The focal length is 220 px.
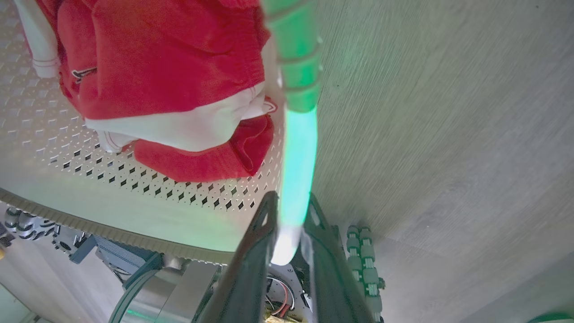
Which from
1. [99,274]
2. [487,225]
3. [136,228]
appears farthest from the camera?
[99,274]

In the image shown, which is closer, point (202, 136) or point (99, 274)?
point (202, 136)

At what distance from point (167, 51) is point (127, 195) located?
0.463 ft

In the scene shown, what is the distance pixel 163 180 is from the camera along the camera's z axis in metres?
0.211

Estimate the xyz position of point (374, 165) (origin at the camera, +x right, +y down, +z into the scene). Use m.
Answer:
(0.149, 0.010, 0.366)

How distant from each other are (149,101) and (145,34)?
1.52 inches

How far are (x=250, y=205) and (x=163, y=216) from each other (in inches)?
3.09

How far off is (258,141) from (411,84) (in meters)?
0.232

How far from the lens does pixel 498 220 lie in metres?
0.378

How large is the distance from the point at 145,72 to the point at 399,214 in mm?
437

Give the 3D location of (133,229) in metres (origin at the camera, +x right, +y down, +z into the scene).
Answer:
(-0.131, 0.060, 0.189)

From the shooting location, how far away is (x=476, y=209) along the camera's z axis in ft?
1.228

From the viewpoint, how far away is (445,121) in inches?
12.29

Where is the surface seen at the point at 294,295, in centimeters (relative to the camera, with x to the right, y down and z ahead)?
(1.7, 23.3, 37.6)

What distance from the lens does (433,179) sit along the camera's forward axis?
1.185 feet

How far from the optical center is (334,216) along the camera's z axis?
43.0 centimetres

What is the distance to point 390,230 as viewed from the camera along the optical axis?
0.434m

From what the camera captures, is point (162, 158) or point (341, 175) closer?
point (162, 158)

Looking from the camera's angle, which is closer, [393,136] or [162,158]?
[162,158]

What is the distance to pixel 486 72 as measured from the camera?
0.890 feet

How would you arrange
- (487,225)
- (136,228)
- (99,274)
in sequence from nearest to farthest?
(136,228) < (487,225) < (99,274)

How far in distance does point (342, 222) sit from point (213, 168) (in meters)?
0.314

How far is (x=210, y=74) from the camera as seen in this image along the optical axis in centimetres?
14.5
